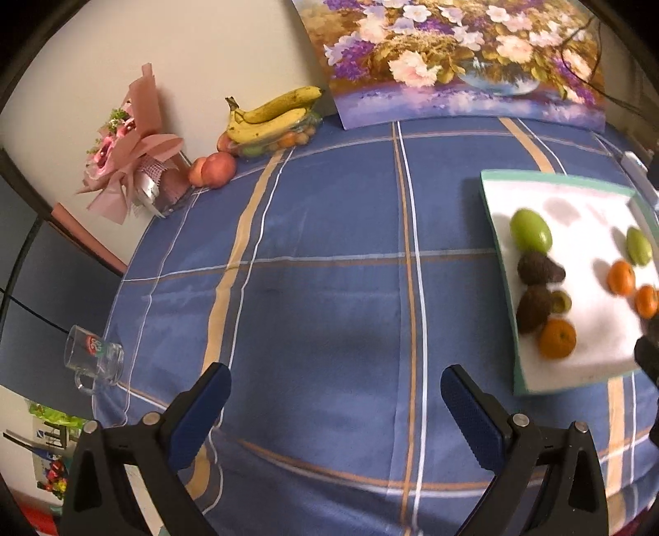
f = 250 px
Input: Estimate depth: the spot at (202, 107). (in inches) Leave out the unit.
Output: 16.8
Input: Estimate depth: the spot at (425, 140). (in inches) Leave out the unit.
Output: 12.5
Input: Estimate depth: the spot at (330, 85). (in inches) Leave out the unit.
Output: 13.3
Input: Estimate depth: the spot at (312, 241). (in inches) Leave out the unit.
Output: 11.6
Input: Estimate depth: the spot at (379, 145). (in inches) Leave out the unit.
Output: 13.5
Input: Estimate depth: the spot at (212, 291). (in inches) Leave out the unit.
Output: 12.4
